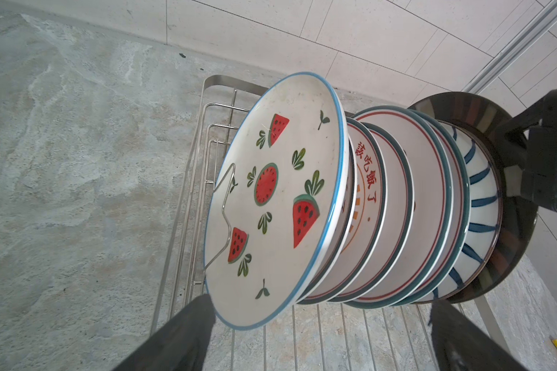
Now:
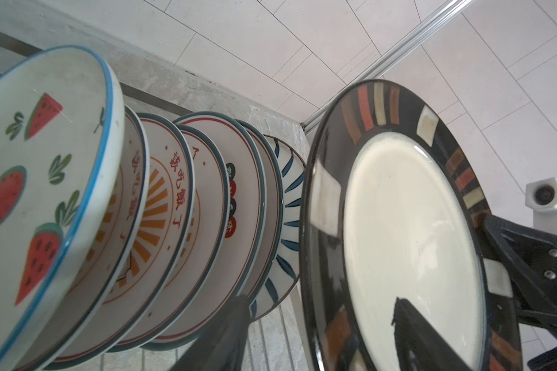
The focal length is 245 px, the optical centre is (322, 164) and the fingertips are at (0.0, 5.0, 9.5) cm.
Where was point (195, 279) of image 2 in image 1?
[395, 246]
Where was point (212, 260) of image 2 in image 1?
[406, 231]
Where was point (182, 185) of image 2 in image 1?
[371, 167]
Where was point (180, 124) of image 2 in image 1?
[355, 121]
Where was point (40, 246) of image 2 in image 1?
[300, 209]
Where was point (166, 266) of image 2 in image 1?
[372, 234]
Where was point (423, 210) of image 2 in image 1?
out of view
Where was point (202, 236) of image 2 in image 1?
[394, 209]
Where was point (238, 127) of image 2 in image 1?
[409, 114]
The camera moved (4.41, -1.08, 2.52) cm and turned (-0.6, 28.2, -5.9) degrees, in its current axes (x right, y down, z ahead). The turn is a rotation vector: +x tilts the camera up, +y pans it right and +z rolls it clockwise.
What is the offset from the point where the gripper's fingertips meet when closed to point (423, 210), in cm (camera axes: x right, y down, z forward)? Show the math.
Match in image 1: out of view, so can't triangulate
Depth by eye ≈ 18.2 cm
Right of the camera ≈ 7.5 cm
Down from the camera ≈ 3.2 cm
Offset = (right, down, depth) − fingertips = (7.5, 3.2, 18.2) − (0.0, 5.0, 9.5) = (7.5, -1.8, 8.7) cm
If I closed now, would that point be between the fingertips? no
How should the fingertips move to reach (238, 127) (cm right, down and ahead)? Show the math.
Match in image 1: (409, 114)
Lens distortion: small
With the camera's turn undone = (409, 114) rotated by (0.6, -28.2, 5.9) degrees = (290, 117)
Parallax in x = 290 − 238 = 52 px
Pixels from centre = 290 − 322 = -32 px
Depth = (focal length × move right − pixels from centre × move ahead) ÷ parallax = (245 × 4.41 − (-32) × 2.52) ÷ 52 = (1080.45 − (-80.64)) ÷ 52 = 1161.09 ÷ 52 = 22.3 cm
Right of the camera ≈ -7.6 cm
Down from the camera ≈ -3.2 cm
Offset = (right, down, depth) − fingertips = (-7.6, -3.2, 22.3) − (0.0, 5.0, 9.5) = (-7.6, -8.2, 12.8) cm
If I closed now, would that point be between the fingertips? no
